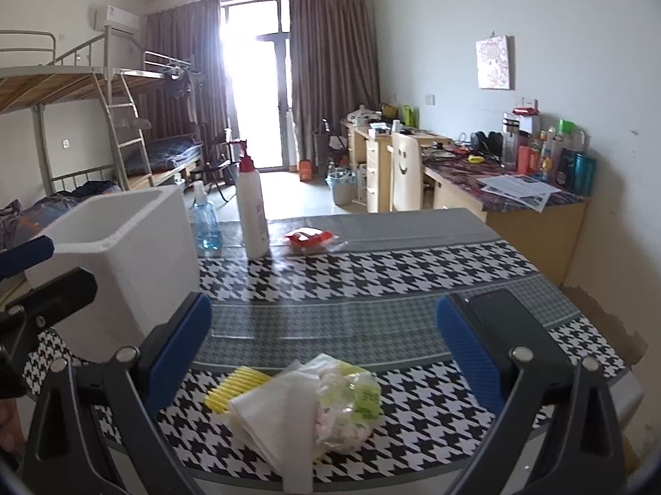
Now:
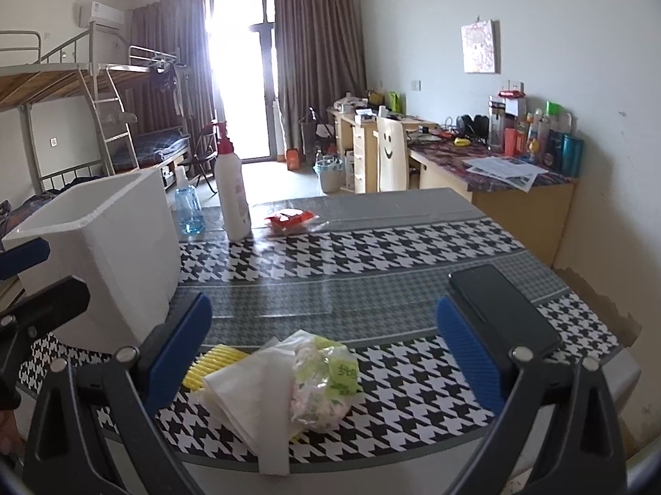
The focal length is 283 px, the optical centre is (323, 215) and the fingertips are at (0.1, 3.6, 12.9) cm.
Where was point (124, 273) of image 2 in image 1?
[146, 294]
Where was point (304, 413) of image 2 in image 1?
[329, 436]
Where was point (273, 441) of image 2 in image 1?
[297, 461]
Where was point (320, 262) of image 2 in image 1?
[340, 284]
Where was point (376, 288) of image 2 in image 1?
[396, 312]
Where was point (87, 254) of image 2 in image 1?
[111, 278]
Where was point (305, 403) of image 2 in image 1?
[331, 427]
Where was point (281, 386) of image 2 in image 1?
[305, 410]
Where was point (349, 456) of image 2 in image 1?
[369, 475]
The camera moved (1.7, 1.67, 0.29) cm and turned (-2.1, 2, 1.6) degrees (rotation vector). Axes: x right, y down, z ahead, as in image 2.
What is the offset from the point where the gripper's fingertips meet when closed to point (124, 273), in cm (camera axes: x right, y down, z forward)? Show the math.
Same point in image 1: (146, 294)
Lens distortion: too large to triangulate
Estimated depth ~ 21.7 cm
Right of the camera ~ -19.2 cm
Down from the camera ~ 5.5 cm
From the fingertips = (right, down, depth) - fingertips = (-19.2, 5.5, 21.7) - (0.1, 3.6, 12.9) = (-19.3, 1.9, 8.8) cm
Between the fingers? no
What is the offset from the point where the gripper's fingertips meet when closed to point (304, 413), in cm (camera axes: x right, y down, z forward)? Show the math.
Same point in image 1: (329, 436)
Lens distortion: too large to triangulate
Estimated depth ~ 16.5 cm
Right of the camera ~ -1.4 cm
Down from the camera ~ 14.1 cm
From the fingertips = (right, down, depth) - fingertips = (-1.4, 14.1, 16.5) - (0.1, 3.6, 12.9) = (-1.5, 10.5, 3.6) cm
Between the fingers? no
